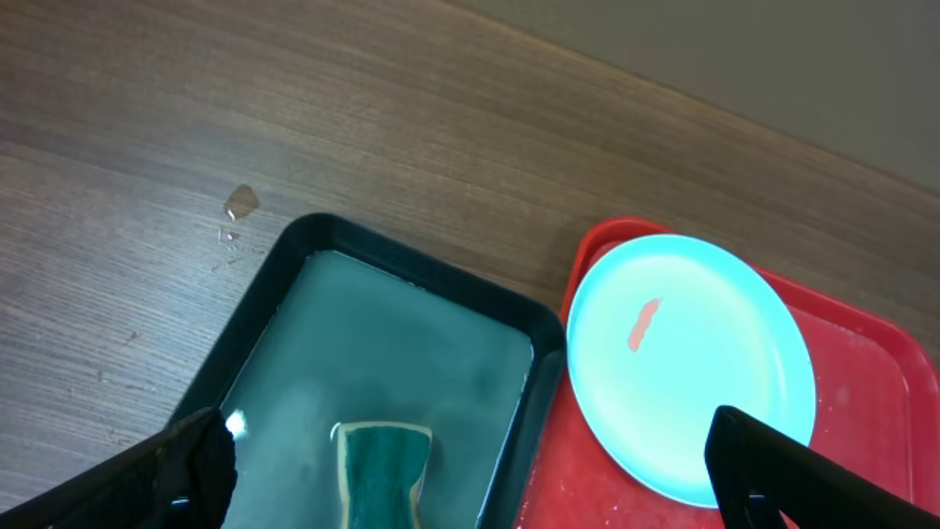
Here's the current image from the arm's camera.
In the camera view, which side of the green sponge, right or left, faces away from the gripper?

left

If one arm comes in from the left edge of the photo and another from the right, which arm is nearer to the smeared plate @ <673, 300>, right or left?

right

